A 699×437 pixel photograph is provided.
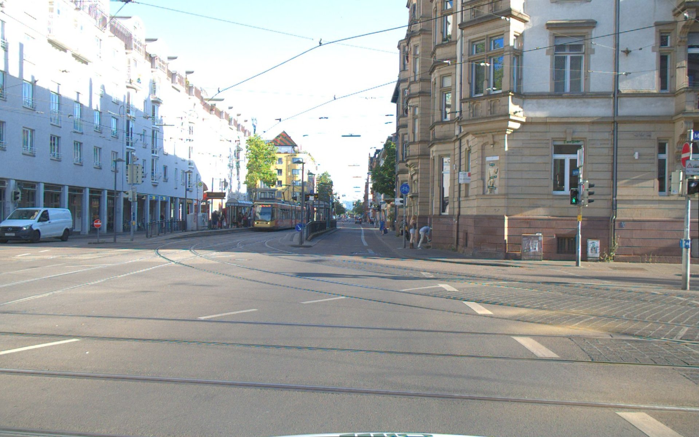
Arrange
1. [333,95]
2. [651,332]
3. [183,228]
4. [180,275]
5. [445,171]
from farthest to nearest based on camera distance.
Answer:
[183,228] > [445,171] > [333,95] > [180,275] > [651,332]

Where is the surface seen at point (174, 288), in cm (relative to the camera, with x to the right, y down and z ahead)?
(-367, 143, 1195)

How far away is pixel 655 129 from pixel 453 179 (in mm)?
10000

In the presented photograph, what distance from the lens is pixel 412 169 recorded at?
43.9 m

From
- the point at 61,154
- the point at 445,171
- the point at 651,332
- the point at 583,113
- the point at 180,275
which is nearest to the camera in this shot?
the point at 651,332

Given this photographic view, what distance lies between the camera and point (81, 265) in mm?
16622

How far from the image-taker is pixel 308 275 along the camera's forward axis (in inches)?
600

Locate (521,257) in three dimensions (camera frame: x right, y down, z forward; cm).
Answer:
(674, 165, 2385)

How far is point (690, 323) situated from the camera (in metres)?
9.11

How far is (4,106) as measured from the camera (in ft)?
112

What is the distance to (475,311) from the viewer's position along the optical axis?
9.82 metres

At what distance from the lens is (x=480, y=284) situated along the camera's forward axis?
45.5 ft

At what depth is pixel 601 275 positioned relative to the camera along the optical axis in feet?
58.0

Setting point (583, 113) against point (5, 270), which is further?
point (583, 113)

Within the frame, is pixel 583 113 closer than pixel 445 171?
Yes

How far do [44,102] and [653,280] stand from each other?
1462 inches

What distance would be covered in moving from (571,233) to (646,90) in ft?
19.9

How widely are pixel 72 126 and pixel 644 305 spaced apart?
4127 cm

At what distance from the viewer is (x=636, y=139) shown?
76.3 feet

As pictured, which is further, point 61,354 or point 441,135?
point 441,135

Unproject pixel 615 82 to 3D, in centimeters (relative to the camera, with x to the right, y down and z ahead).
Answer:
(1037, -504, 2346)

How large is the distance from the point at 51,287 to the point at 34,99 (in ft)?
99.0

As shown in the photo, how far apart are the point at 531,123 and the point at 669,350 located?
17.9 meters
